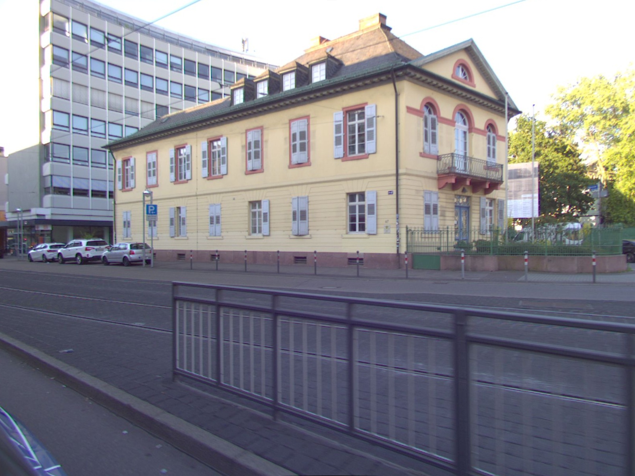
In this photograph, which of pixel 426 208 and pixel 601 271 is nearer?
pixel 601 271

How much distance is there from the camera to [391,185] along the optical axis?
721 inches

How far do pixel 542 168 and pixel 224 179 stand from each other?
4412 centimetres

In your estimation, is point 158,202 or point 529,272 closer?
point 529,272

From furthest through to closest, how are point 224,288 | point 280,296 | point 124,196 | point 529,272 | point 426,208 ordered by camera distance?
point 124,196, point 426,208, point 529,272, point 224,288, point 280,296

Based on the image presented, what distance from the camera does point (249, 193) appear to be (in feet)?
78.1

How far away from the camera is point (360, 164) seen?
63.1ft

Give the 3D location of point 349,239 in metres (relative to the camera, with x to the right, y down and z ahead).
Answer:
(1.61, 0.08, 19.66)

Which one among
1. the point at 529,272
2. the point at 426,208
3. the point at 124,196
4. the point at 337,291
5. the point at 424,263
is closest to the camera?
the point at 337,291

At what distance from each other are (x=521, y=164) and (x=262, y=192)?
33311 mm

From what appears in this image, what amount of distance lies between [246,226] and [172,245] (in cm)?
747

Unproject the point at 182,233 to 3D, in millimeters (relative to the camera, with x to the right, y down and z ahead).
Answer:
(-9225, -269, 27638)

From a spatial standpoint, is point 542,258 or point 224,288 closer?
point 224,288

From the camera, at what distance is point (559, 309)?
23.7 ft

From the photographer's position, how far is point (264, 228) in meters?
23.0

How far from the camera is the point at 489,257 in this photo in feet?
51.6

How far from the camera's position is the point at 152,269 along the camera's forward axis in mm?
22720

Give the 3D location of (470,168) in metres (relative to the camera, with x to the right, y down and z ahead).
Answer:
(8.34, -3.70, 21.22)

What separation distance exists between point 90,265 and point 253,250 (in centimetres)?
1242

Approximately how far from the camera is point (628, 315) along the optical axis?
6.67 metres

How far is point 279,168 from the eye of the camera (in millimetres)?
22420

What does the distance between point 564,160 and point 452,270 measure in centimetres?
3958

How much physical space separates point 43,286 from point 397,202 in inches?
540
